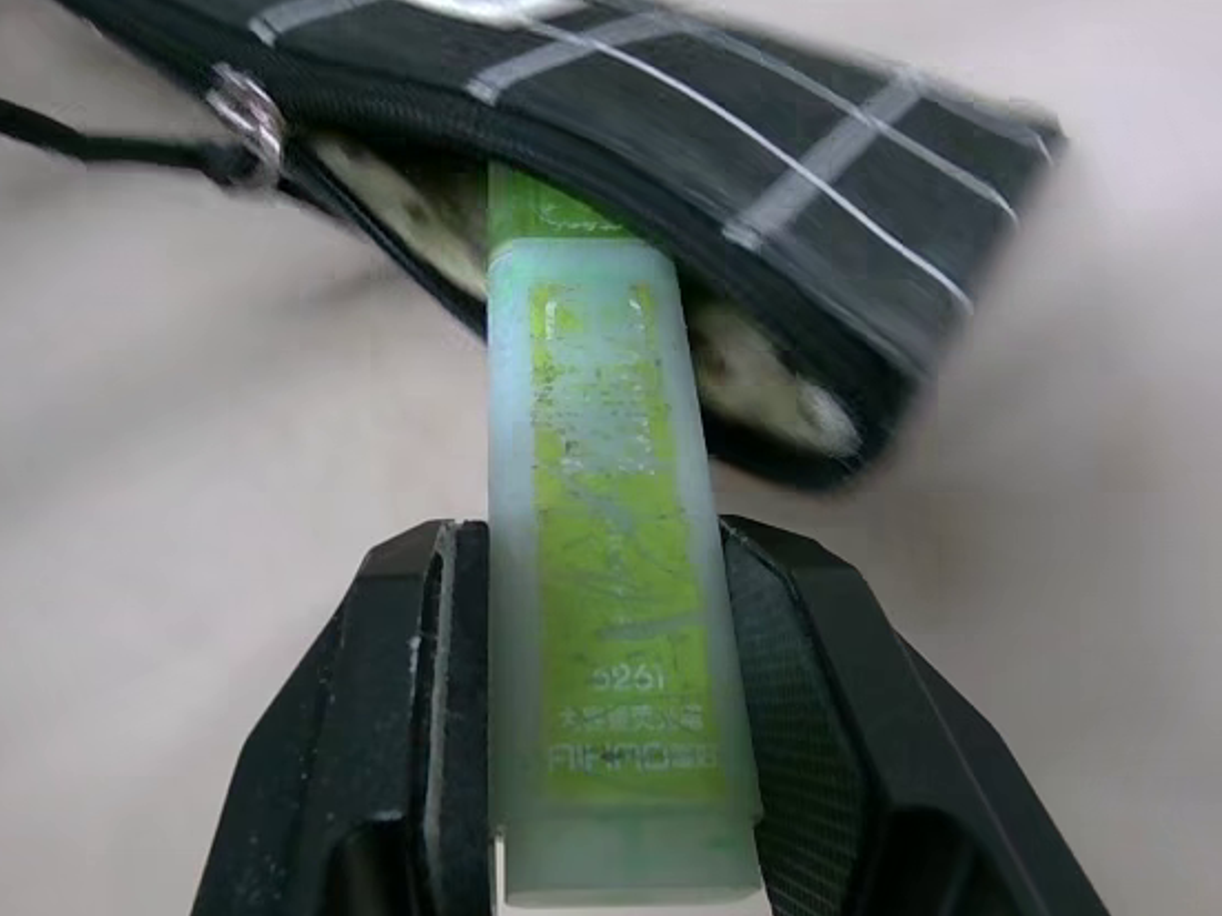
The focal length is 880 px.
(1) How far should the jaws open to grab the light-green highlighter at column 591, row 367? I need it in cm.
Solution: 2.3 cm
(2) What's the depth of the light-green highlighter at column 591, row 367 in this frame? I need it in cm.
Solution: 10.4 cm
